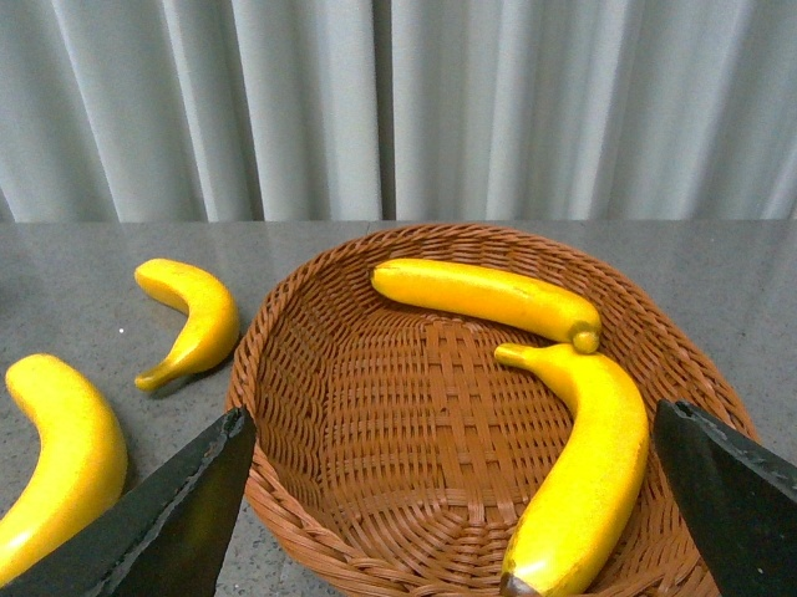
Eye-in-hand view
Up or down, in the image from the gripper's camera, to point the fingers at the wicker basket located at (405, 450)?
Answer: down
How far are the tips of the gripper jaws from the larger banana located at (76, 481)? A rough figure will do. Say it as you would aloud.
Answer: twenty-two centimetres
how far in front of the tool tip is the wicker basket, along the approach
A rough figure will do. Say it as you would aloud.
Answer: thirteen centimetres
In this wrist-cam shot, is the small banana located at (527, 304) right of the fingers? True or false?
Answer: true
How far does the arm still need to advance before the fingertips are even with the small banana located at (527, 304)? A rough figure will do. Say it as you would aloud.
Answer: twenty-three centimetres
